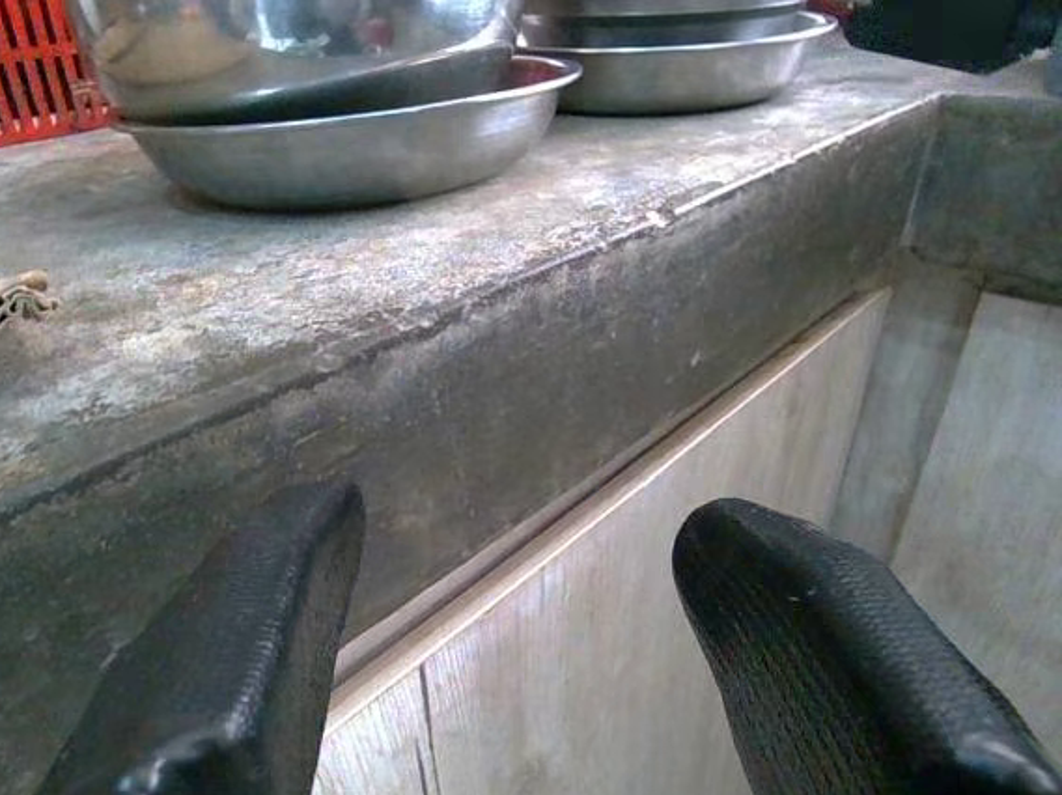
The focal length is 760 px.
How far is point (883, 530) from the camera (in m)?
0.491
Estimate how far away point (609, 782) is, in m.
0.361
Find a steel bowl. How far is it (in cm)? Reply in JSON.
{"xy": [417, 150], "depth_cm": 22.1}
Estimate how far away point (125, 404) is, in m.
0.140
